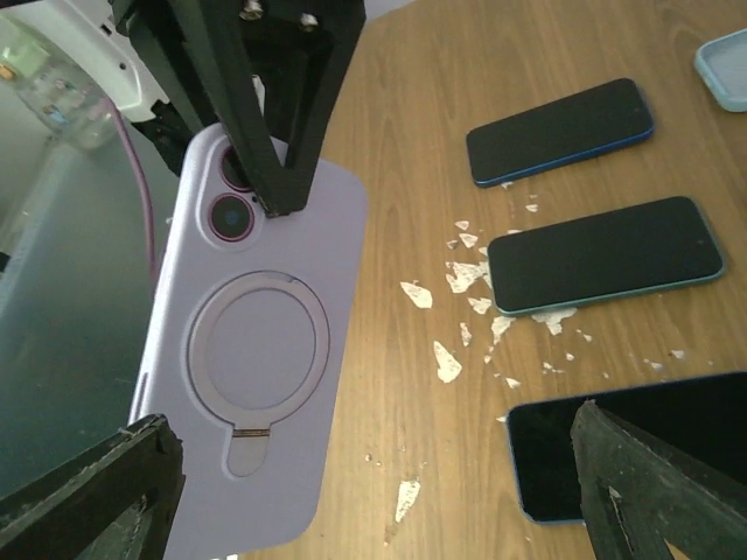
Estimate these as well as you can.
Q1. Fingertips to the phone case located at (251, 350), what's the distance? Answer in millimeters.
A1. ~76 millimeters

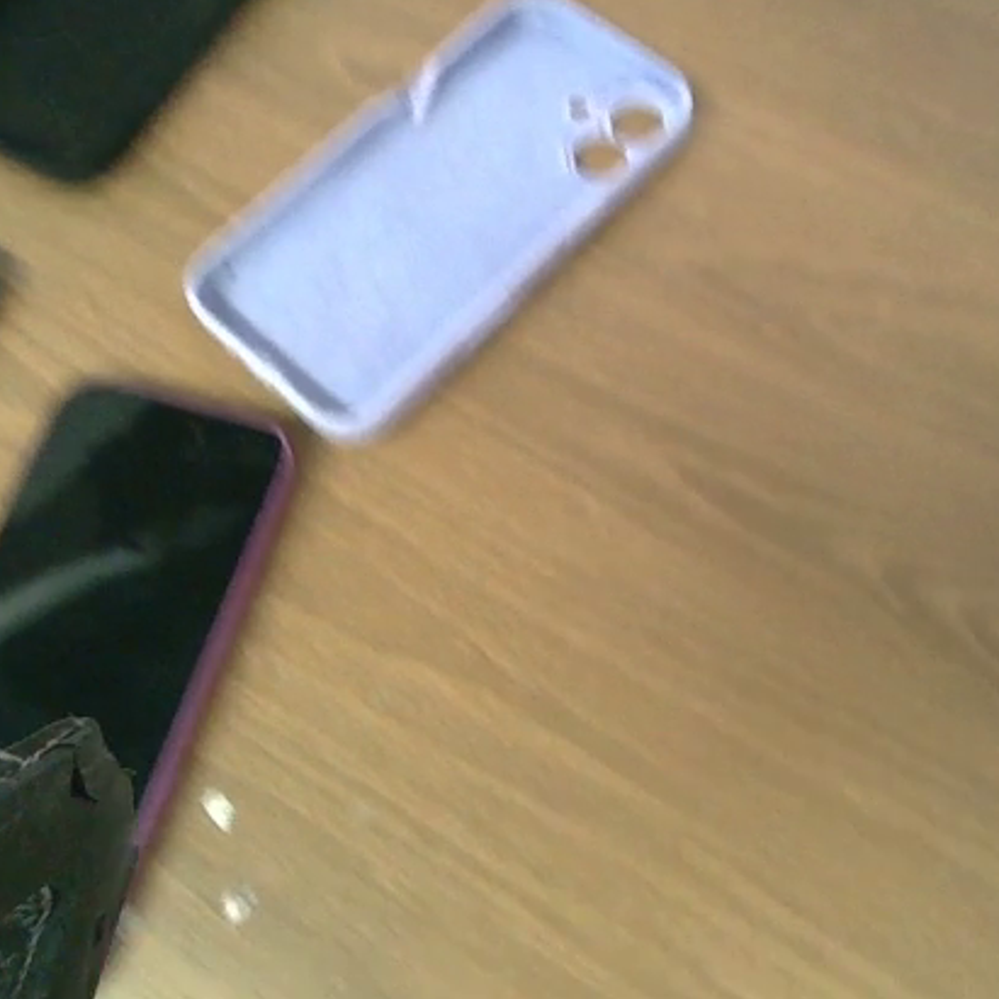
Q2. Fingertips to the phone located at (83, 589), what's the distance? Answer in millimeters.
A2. ~193 millimeters

